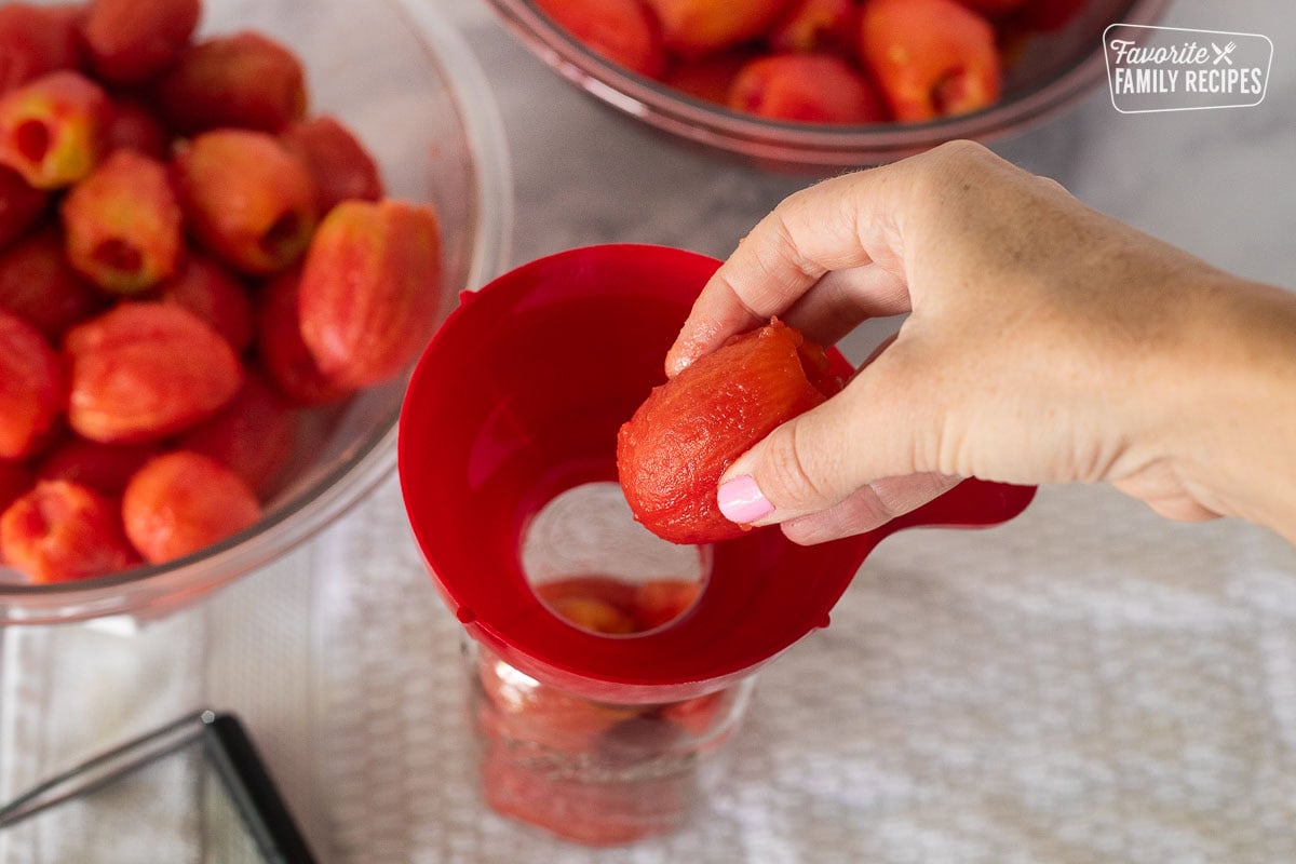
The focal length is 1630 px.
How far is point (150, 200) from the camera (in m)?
0.547
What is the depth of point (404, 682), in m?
0.596
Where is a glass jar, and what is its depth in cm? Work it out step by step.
Pixel: (594, 754)
Edge pixels: (477, 739), (720, 770)
Apparent span = sqrt((720 - 477)^2 + (770 - 739)^2) = 245 px
Physical span: about 8.4 cm
Depth = focal length * physical span / apparent span = 1630 * 8.4 / 245 = 55.9 cm
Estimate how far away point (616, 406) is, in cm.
51.2
